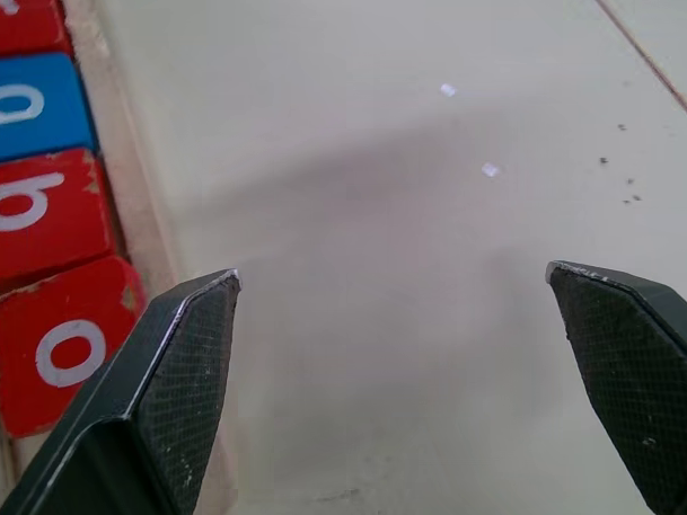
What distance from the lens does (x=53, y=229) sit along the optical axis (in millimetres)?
104

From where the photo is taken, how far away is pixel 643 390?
0.231 ft

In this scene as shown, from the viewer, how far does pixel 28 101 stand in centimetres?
11.8

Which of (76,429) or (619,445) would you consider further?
(619,445)

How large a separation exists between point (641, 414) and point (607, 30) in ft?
0.605

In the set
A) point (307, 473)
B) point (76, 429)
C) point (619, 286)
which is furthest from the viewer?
point (307, 473)

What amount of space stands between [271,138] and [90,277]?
67 millimetres

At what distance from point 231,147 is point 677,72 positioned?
0.621ft

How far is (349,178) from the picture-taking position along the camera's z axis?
13.9 cm

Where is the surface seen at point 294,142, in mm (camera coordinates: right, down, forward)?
(-15, -36, 140)

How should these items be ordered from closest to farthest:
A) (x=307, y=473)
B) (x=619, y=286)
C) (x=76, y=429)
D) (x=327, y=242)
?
(x=76, y=429) → (x=619, y=286) → (x=307, y=473) → (x=327, y=242)

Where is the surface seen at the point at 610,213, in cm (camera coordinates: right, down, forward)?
(9.2, -1.5, 15.3)

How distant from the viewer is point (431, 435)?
0.114 metres

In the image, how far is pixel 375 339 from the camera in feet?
0.396

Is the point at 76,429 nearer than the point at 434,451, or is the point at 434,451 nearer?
the point at 76,429

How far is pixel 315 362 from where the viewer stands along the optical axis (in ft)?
0.379

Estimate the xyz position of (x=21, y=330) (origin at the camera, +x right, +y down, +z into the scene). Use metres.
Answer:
(-0.068, 0.016, 0.093)

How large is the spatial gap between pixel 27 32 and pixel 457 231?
0.141m

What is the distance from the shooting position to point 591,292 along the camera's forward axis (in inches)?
3.34

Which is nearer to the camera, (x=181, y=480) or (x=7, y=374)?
(x=181, y=480)

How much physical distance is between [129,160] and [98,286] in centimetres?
4.3

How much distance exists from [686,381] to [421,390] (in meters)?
0.065

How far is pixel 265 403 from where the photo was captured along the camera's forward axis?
109mm
